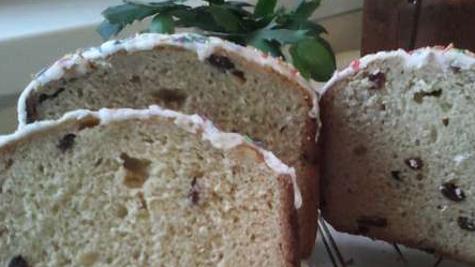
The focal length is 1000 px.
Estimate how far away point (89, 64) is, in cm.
48.3
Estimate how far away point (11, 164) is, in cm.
45.7
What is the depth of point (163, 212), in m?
0.456
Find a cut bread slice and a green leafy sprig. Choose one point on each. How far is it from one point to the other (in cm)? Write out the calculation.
Cut bread slice: pixel (194, 90), depth ~ 48.6 cm
Green leafy sprig: pixel (245, 23), depth ~ 54.8 cm
Difference in the image plane ~ 4.5 cm
Depth difference = 54.8 - 48.6 = 6.2 cm
Total distance = sqrt(difference in the image plane**2 + depth difference**2) = sqrt(4.5**2 + 6.2**2) = 7.7 cm
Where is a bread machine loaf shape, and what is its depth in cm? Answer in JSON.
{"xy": [449, 8], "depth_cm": 69.4}
